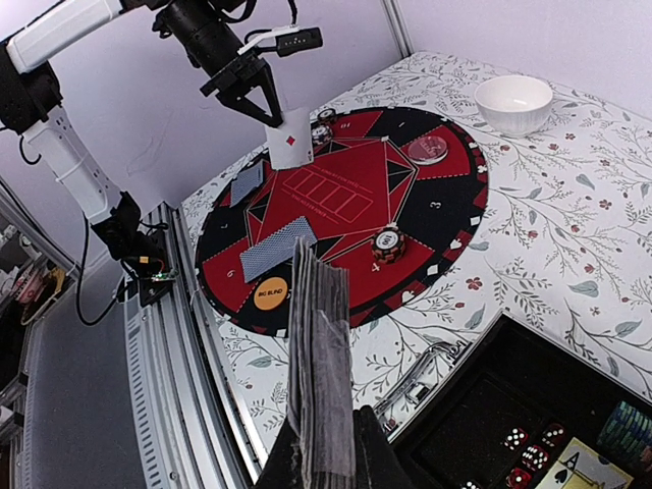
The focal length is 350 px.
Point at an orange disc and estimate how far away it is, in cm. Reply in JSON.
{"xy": [270, 294], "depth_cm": 43.5}
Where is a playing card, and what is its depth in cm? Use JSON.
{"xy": [288, 140], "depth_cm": 46.8}
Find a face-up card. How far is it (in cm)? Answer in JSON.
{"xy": [578, 469], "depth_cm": 16.9}
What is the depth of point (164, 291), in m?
0.531
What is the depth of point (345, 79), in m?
0.811
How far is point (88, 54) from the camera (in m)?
0.514
